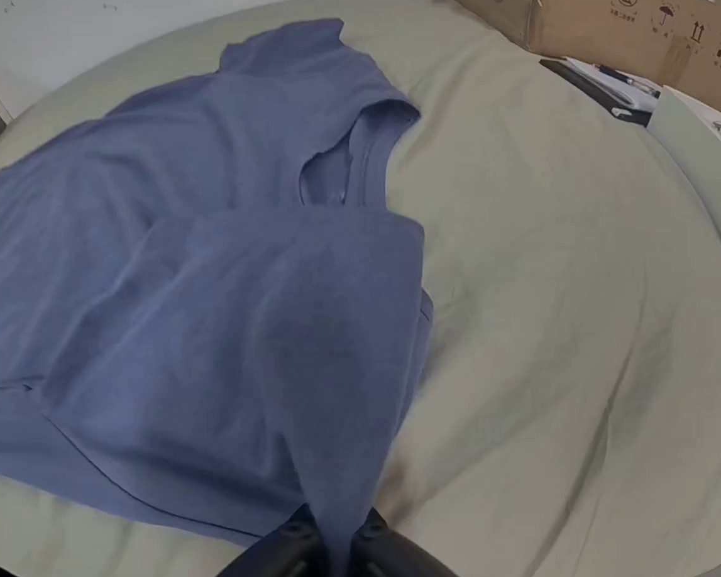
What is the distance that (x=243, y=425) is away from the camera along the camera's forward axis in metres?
0.141

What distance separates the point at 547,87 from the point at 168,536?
0.507 m

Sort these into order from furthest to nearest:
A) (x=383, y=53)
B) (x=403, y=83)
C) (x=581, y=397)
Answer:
1. (x=383, y=53)
2. (x=403, y=83)
3. (x=581, y=397)

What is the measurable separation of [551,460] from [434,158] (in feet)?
0.674

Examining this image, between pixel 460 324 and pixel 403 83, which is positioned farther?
pixel 403 83

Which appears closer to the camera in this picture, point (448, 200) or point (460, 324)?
point (460, 324)

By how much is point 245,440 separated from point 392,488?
0.066 m

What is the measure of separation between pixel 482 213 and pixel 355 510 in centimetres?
18.4

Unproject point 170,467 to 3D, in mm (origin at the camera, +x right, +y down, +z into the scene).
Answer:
(-88, 80, 134)

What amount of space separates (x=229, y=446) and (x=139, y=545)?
0.074 m

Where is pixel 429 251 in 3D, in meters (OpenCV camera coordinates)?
(0.038, -0.021, 0.197)

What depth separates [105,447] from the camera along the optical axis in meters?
0.139

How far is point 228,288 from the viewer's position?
0.179 m

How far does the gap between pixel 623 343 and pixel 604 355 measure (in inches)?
0.69

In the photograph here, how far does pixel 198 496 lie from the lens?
0.129 m

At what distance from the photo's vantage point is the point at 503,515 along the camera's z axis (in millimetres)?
120

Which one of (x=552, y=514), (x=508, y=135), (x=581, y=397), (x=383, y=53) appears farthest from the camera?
(x=383, y=53)

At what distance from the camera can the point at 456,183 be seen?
0.231 meters

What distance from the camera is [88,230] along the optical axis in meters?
0.225

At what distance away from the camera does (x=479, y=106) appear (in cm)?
29.6

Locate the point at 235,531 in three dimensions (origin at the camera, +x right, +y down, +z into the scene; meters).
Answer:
(-0.053, 0.101, 0.121)

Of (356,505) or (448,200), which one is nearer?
(356,505)

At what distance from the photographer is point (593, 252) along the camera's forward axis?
0.642 ft
